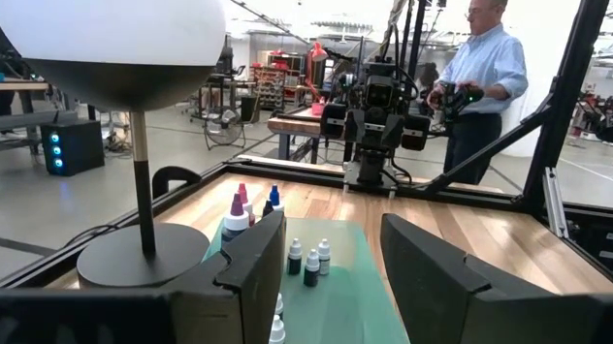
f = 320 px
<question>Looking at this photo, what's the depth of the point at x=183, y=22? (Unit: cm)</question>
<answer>Around 27.5 cm.</answer>
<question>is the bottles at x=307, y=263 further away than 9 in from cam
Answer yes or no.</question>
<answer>Yes.</answer>
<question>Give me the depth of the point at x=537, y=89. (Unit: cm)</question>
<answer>Around 433.3 cm.</answer>
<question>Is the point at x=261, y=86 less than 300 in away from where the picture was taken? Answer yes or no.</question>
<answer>Yes.</answer>
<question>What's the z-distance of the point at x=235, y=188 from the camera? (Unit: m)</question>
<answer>Around 0.717 m.</answer>
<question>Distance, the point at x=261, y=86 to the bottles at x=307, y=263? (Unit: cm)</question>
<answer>Around 487.4 cm.</answer>
